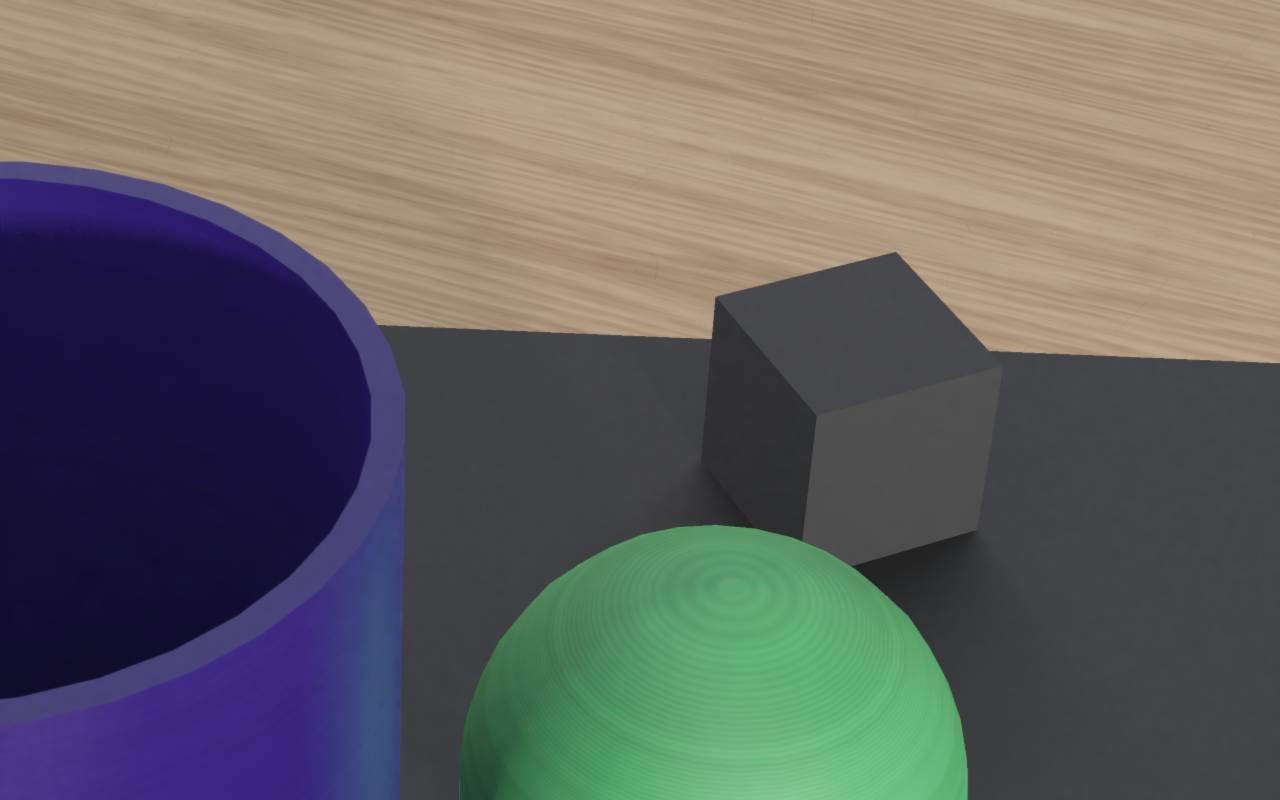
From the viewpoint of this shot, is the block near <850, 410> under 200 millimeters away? no
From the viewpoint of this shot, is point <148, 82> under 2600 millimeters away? yes
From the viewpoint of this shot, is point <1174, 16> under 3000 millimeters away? yes
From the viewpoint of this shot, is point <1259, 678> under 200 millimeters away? no
